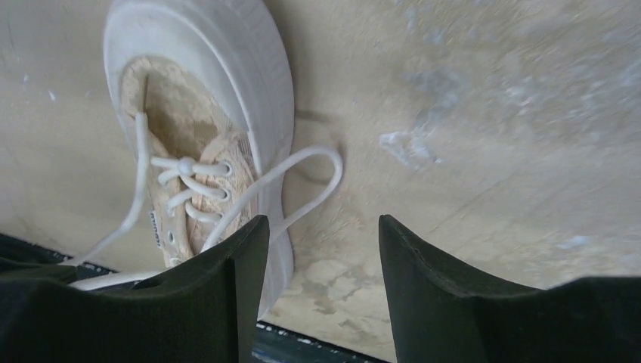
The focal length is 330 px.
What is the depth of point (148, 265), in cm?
36.1
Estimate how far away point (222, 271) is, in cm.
8.5
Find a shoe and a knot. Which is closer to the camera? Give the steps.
Shoe: at (196, 66), depth ≈ 13.8 cm
Knot: at (185, 162), depth ≈ 16.4 cm
Depths: 13.8 < 16.4
Answer: shoe
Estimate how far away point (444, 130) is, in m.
0.17
